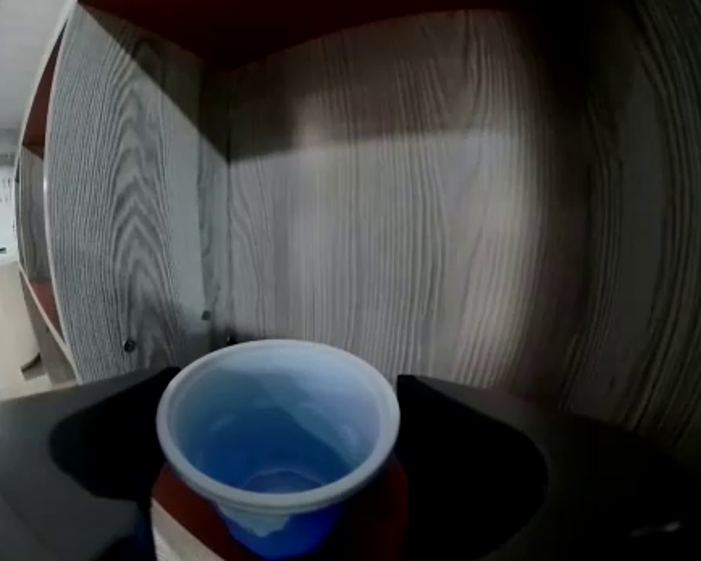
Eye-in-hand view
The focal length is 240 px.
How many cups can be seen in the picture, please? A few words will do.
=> Just one cup.
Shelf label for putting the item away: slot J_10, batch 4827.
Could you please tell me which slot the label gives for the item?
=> The label gives slot J_10.
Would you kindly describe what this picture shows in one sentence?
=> A blue cup with a pale rim sits between dark gripper jaws, in front of a shelf compartment with grey wood-grain panels.
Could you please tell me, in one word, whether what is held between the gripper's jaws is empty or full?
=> Empty
For the spot at (407, 337) and the blue cup at (277, 435), whose distance to the camera is larger?
=> The spot at (407, 337)
